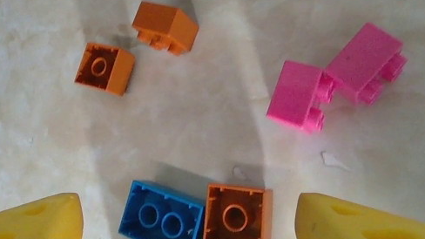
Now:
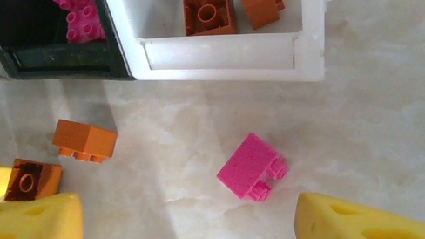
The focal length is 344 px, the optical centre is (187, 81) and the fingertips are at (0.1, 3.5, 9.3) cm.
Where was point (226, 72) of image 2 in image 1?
out of view
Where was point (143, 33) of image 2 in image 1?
out of view
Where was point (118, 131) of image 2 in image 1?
[200, 25]
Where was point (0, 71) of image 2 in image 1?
out of view
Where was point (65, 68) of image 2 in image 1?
out of view
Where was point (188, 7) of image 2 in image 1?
out of view
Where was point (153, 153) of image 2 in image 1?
[239, 49]
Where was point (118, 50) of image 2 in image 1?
out of view
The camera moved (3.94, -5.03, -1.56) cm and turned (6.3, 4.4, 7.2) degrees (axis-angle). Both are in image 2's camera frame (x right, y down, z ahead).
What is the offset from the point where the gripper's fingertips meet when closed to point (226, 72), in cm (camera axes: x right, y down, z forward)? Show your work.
Match in image 1: out of view, so can't triangulate
Depth ≈ 20.4 cm
Right of the camera = (x - centre x) × depth / focal length = (226 - 187) × 20.4 / 344 = 2.3 cm
Down from the camera = (y - centre y) × depth / focal length = (72 - 81) × 20.4 / 344 = -0.5 cm
Offset = (right, down, depth) - fingertips = (2.3, -0.5, 20.4) - (0.1, 3.5, 9.3) = (2.2, -4.0, 11.1) cm
Between the fingers? no
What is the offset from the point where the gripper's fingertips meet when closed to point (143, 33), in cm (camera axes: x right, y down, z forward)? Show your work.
Match in image 1: out of view, so can't triangulate
Depth ≈ 22.2 cm
Right of the camera = (x - centre x) × depth / focal length = (143 - 187) × 22.2 / 344 = -2.8 cm
Down from the camera = (y - centre y) × depth / focal length = (33 - 81) × 22.2 / 344 = -3.1 cm
Offset = (right, down, depth) - fingertips = (-2.8, -3.1, 22.2) - (0.1, 3.5, 9.3) = (-2.9, -6.6, 12.9) cm
Between the fingers? no
